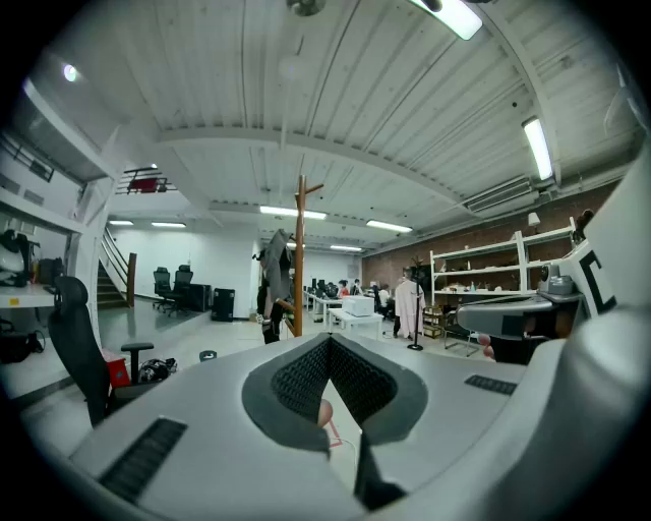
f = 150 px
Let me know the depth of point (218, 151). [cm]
154.3 centimeters
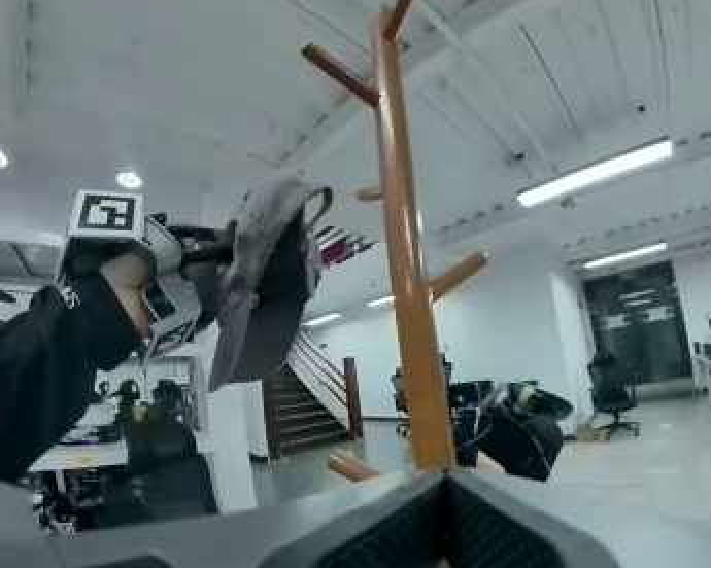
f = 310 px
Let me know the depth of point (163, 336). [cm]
26.3 centimeters
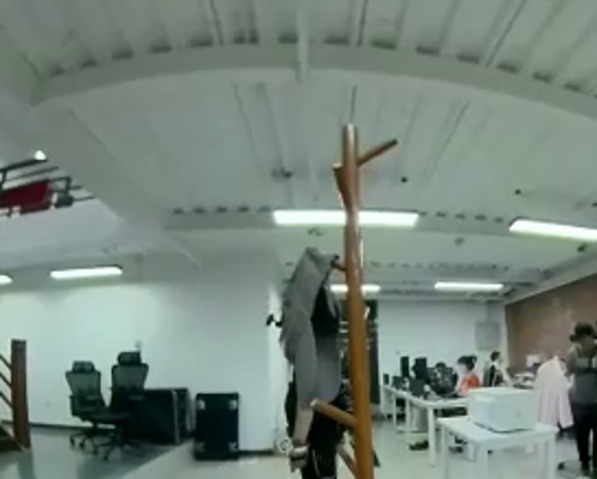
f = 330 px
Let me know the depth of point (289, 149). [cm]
266.6 centimeters
